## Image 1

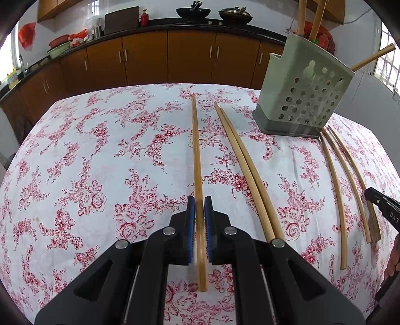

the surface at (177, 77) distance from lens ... 47 inches
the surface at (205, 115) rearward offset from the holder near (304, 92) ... 3 inches
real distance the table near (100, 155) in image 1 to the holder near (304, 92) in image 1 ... 11 inches
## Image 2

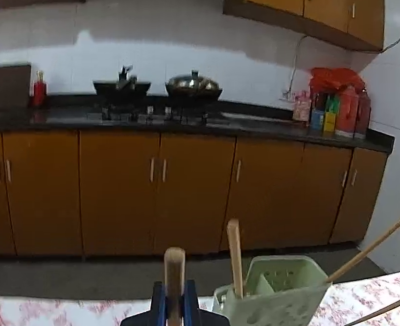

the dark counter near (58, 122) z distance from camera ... 52 inches
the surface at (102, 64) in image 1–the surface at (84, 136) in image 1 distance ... 53 inches
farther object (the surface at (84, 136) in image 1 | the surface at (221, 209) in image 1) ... the surface at (84, 136) in image 1
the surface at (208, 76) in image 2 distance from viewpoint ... 78 inches
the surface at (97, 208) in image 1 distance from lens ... 5 inches
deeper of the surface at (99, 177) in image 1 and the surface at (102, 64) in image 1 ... the surface at (102, 64) in image 1
